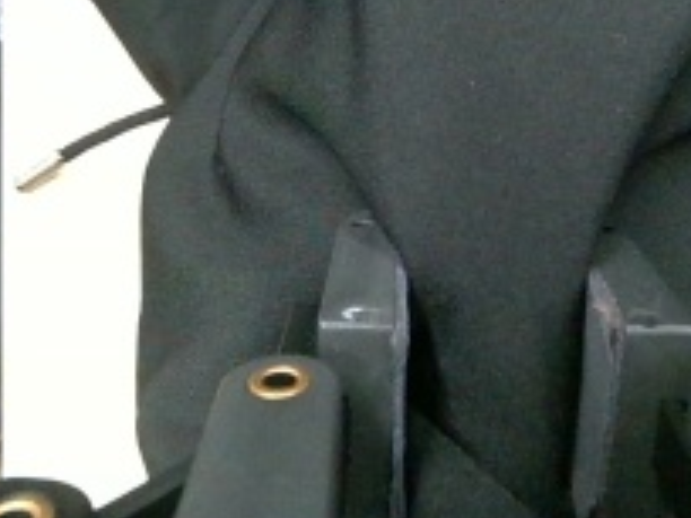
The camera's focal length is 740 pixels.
Can you tell how far the fabric at <499, 59> is from the camera?
about 83 mm
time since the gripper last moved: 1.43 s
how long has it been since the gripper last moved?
it has been 1.43 s since the gripper last moved.
Need depth of pixel <89, 374> from the camera.
about 229 mm
Which is more close to camera, pixel <18, 265> or pixel <492, 184>?
pixel <492, 184>
What's the spatial distance between the fabric at <499, 59> and pixel <492, 184>?
about 15 mm
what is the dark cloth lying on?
the dark cloth is on a plain white surface.
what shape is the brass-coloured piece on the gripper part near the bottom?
a round ring with a hole in it
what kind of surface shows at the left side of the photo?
a plain, bright white surface
